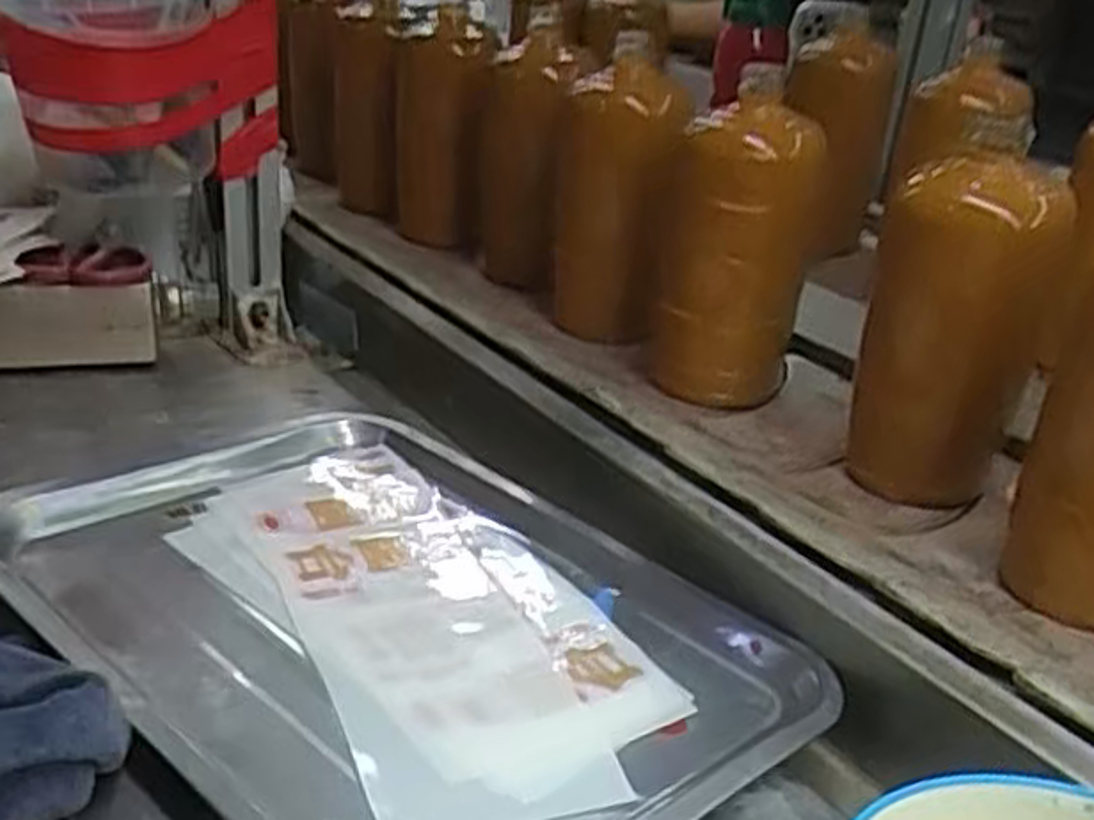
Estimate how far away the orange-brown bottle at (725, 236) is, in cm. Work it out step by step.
Endpoints: (775, 66), (706, 409)
True size ≈ 21.4 cm
Size in the image = √((775 - 706)² + (409 - 66)²) = 350 px
Focal length ≈ 1150 px
Distance from the camera = focal length × true size / size in the image = 1150 × 21.4 / 350 = 70.3 cm
